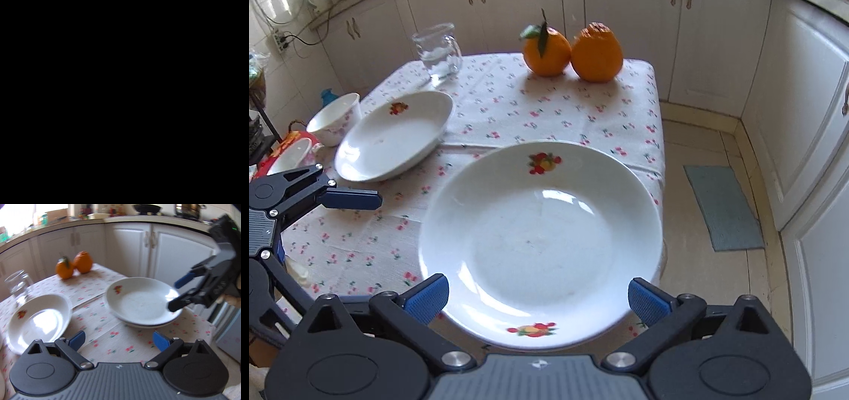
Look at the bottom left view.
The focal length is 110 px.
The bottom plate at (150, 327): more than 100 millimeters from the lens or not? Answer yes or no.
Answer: yes
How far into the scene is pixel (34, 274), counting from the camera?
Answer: 829 millimeters
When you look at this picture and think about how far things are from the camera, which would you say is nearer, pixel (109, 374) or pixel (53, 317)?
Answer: pixel (109, 374)
